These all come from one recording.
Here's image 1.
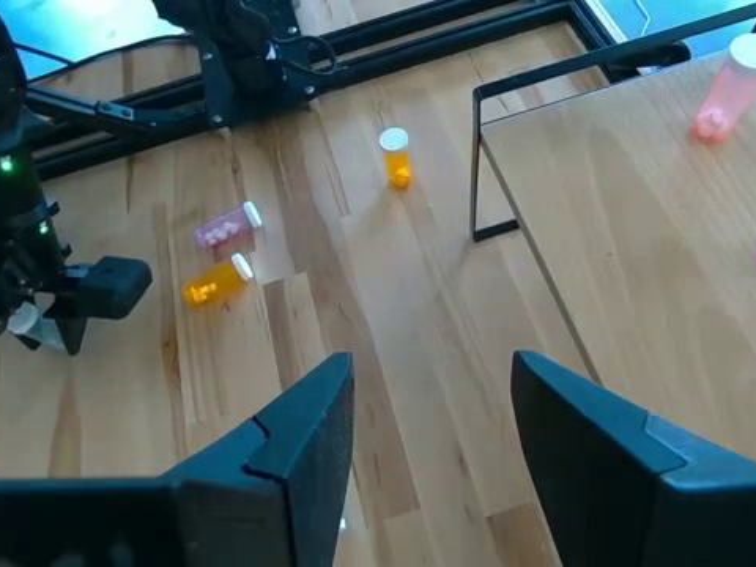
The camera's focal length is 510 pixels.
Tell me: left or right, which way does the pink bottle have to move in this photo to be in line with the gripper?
left
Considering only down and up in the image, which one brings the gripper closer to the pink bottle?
up
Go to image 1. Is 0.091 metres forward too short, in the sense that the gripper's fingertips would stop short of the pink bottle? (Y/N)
Y
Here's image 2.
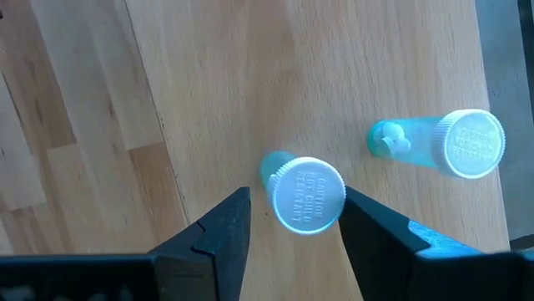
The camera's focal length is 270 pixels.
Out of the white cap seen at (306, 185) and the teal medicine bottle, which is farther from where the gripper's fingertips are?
the teal medicine bottle
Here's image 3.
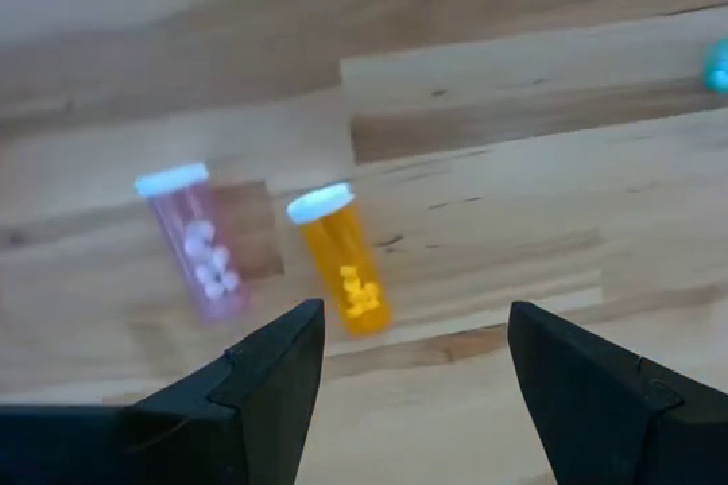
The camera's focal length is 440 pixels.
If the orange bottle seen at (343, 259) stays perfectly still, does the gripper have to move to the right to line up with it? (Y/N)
N
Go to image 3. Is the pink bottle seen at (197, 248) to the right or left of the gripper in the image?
left
